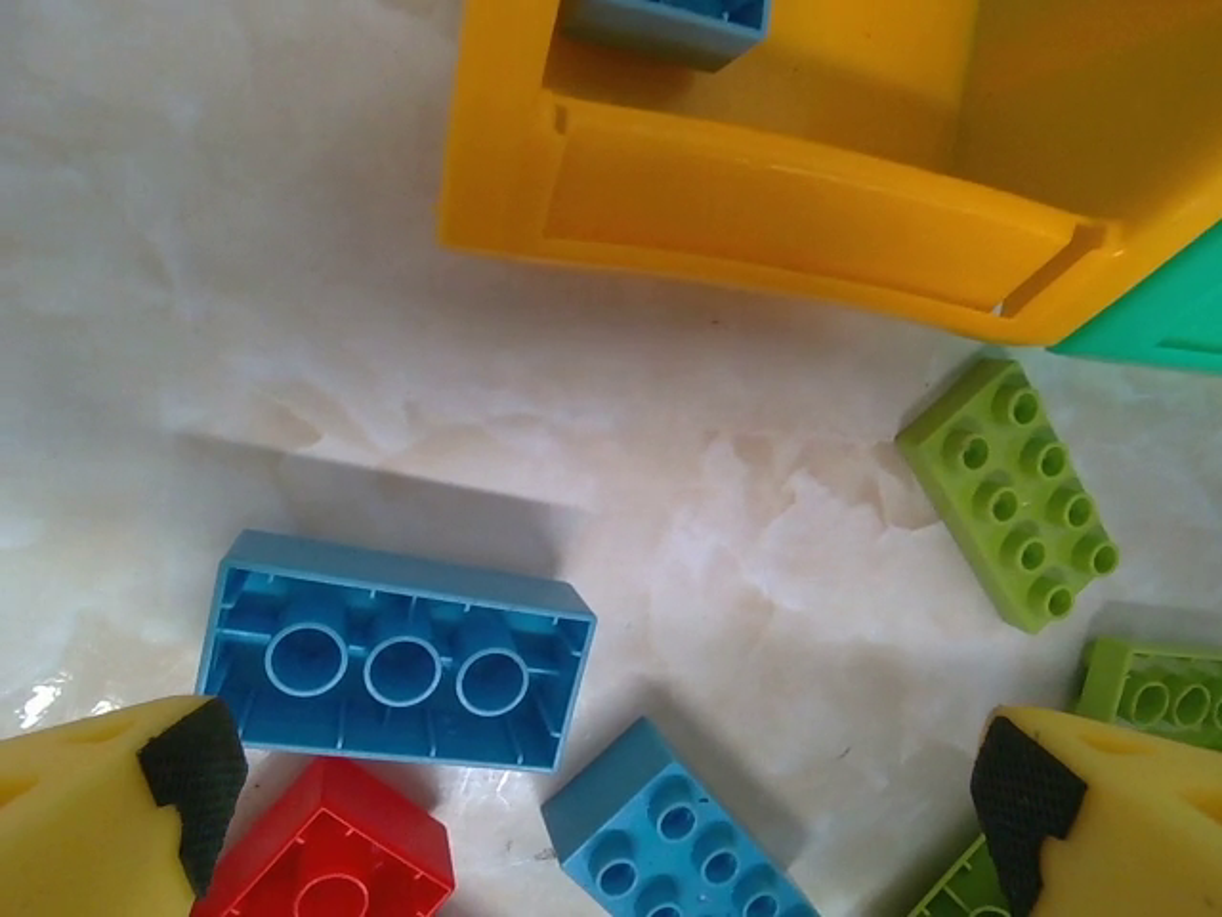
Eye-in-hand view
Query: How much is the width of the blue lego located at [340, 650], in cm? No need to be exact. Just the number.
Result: 3
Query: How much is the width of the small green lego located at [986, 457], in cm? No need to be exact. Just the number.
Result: 3
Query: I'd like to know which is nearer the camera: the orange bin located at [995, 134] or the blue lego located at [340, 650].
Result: blue lego
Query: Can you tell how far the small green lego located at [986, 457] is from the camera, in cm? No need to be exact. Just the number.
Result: 17
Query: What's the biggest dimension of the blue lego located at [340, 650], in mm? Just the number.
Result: 63
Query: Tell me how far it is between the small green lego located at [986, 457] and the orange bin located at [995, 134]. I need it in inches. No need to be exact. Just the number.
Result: 3
